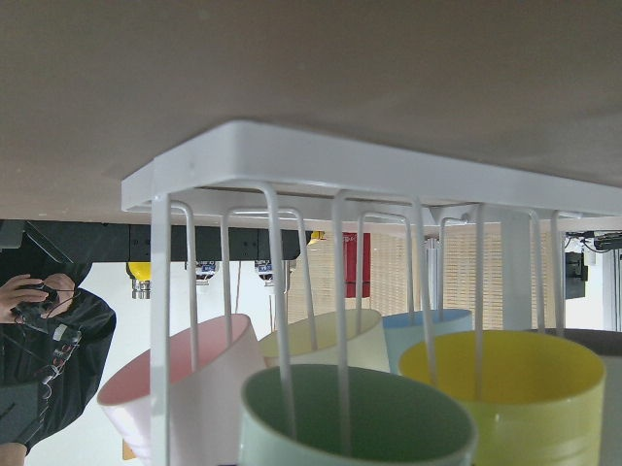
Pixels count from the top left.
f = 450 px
| sensor-to-spot at pixel column 583, row 349 distance | 18 centimeters. |
| sensor-to-spot at pixel column 472, row 351 distance | 20 centimeters. |
| sensor-to-spot at pixel column 324, row 425 distance | 17 centimeters. |
| sensor-to-spot at pixel column 526, row 37 distance | 7 centimeters. |
| sensor-to-spot at pixel column 492, row 134 distance | 12 centimeters. |
| sensor-to-spot at pixel column 381, row 85 distance | 9 centimeters. |
| the spot at pixel column 544, row 15 camera distance | 6 centimeters. |
